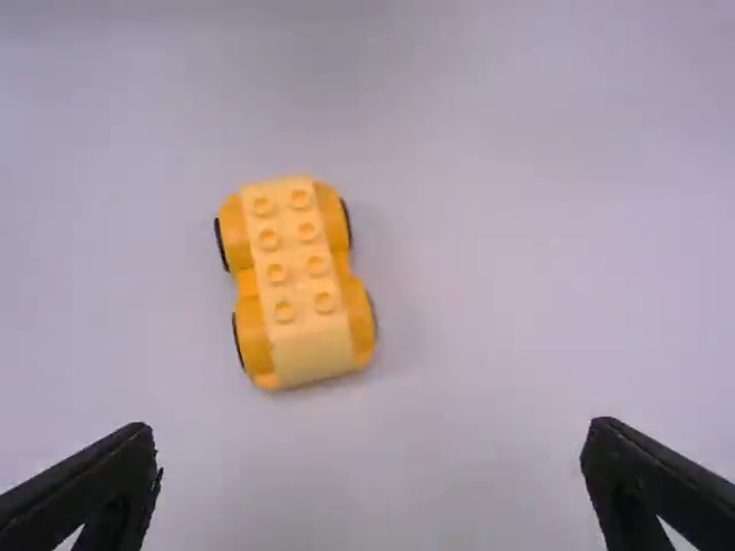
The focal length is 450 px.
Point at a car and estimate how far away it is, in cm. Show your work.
Position in the image: (293, 270)
Opposite edges: (275, 179), (316, 382)
Apparent size = √((316 − 275)² + (382 − 179)²) = 207 px
Actual size ≈ 9.0 cm
Distance = focal length × actual size / apparent size = 450 × 9.0 / 207 = 19.6 cm
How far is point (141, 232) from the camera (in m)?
0.23
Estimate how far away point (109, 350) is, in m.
0.20
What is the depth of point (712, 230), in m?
0.26
